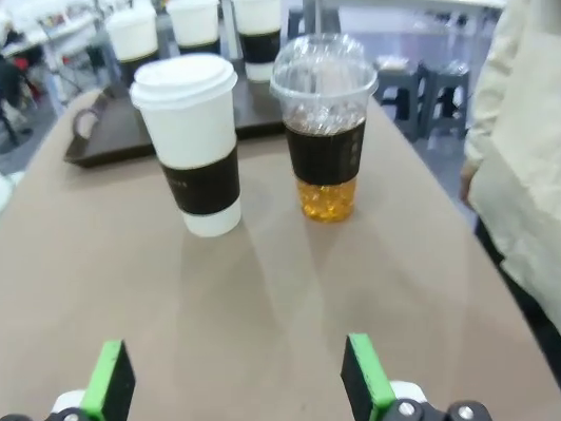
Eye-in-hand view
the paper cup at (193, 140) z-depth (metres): 0.307
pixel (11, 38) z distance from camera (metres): 1.931
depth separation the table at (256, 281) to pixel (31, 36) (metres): 1.391
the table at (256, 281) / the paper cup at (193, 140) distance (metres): 0.136
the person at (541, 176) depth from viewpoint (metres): 0.346
